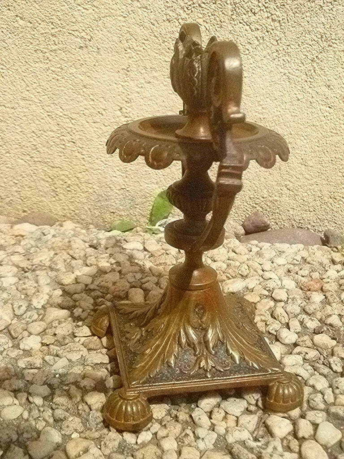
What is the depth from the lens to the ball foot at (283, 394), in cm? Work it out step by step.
Opposite edges: (284, 371), (284, 413)
Actual size across the view: about 2.7 cm
Size in pixels = 413 - 371 = 42 px
Focal length: about 540 px
Depth = focal length * actual size / size in pixels = 540 * 2.7 / 42 = 34.7 cm
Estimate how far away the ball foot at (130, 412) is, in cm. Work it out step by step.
Opposite edges: (102, 411), (151, 411)
Actual size across the view: about 3.0 cm
Size in pixels = 151 - 102 = 49 px
Depth = focal length * actual size / size in pixels = 540 * 3.0 / 49 = 33.1 cm
